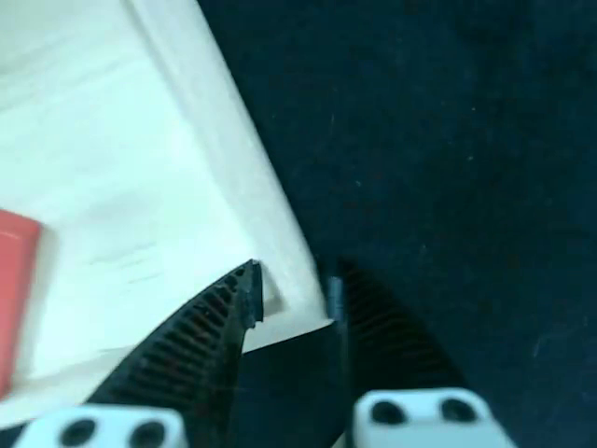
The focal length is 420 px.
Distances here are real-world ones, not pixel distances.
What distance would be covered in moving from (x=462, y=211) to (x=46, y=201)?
0.136 meters

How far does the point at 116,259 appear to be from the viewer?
14.7 centimetres

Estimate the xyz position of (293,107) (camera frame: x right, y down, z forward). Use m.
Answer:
(0.000, -0.031, 0.121)

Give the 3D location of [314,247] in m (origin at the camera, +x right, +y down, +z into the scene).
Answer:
(0.007, 0.010, 0.136)

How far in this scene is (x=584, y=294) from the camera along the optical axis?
0.147 m

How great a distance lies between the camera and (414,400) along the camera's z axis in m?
0.077

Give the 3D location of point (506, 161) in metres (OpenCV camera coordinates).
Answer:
(0.063, -0.017, 0.126)

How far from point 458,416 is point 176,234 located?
0.326ft

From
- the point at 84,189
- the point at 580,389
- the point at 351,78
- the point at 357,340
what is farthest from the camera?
the point at 580,389

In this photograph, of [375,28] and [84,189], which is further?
[84,189]

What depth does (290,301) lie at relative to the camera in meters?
0.140

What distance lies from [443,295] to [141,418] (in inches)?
4.20

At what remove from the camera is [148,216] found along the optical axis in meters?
0.141

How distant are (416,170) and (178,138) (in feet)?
0.242

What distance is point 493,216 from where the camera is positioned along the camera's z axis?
13.3cm

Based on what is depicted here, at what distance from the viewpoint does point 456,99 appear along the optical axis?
0.390ft

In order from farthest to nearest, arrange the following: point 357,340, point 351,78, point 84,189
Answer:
point 84,189, point 351,78, point 357,340

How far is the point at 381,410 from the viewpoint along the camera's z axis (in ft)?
0.251

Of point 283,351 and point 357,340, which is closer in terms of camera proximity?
point 357,340

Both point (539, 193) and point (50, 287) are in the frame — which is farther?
point (50, 287)

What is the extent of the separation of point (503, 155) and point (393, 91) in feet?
0.126

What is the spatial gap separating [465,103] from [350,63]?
34mm

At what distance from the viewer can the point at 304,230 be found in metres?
0.134
